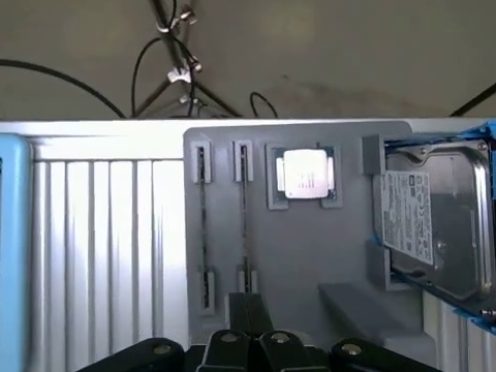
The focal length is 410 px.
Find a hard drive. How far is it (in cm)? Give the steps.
Position in the image: (446, 225)
Edges: (449, 141), (460, 308)
Size in pixels = sqrt((460 - 449)**2 + (308 - 141)**2) = 167 px
True size ~ 10.2 cm
Depth = focal length * true size / size in pixels = 410 * 10.2 / 167 = 25.0 cm
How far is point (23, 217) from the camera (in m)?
0.339
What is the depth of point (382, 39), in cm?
124.3
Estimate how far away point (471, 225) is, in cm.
22.5
